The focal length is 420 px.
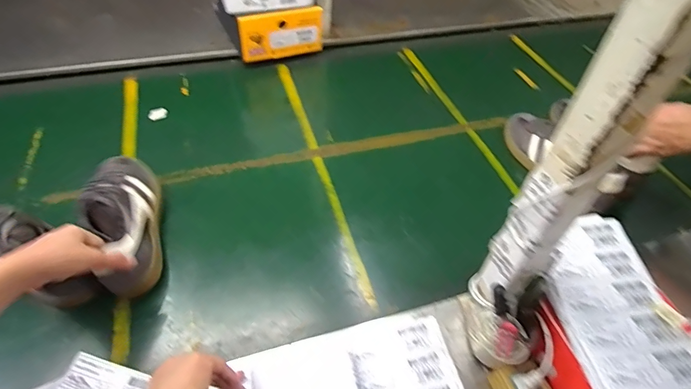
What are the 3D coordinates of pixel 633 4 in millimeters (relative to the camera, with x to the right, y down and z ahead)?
(193, -127, 278)

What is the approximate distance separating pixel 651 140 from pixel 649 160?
0.161 feet

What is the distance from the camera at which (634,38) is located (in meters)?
0.279

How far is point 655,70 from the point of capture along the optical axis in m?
0.279

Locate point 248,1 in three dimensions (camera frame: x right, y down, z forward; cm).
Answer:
(-21.9, -43.3, 93.3)

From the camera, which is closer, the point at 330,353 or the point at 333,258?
the point at 330,353

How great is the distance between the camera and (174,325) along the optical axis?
576 mm

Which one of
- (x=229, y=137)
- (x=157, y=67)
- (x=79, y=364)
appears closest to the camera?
(x=79, y=364)

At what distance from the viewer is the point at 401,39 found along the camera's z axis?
1170 mm

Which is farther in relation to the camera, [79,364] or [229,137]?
[229,137]

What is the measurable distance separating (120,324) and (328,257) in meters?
0.308

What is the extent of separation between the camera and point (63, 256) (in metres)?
0.478

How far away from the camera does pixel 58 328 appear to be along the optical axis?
23.49 inches

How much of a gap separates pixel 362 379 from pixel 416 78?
0.777 meters

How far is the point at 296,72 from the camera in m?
1.091

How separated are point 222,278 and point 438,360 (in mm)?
340

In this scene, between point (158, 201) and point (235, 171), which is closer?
point (158, 201)

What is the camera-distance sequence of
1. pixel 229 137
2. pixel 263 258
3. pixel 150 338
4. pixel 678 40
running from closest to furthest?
pixel 678 40
pixel 150 338
pixel 263 258
pixel 229 137

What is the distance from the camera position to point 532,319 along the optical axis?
0.490 metres

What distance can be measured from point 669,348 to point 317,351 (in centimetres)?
39.3

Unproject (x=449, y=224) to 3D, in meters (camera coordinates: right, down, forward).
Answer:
(0.224, 0.065, 0.899)

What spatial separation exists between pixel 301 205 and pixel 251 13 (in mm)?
509

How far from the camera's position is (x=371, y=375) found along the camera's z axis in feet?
1.681
